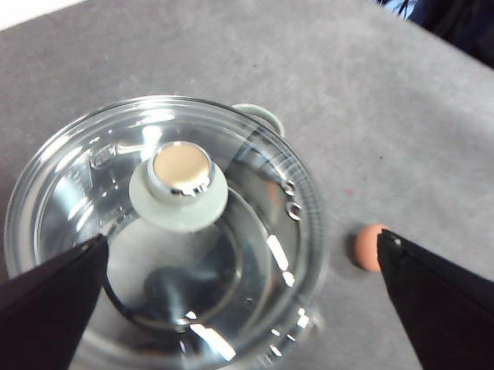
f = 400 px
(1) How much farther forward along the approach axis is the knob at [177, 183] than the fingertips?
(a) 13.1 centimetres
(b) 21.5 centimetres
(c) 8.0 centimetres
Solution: (a)
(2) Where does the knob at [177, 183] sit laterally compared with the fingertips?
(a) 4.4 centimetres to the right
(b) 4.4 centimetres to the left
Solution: (b)
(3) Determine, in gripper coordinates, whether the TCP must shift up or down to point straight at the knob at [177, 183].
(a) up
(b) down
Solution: (b)
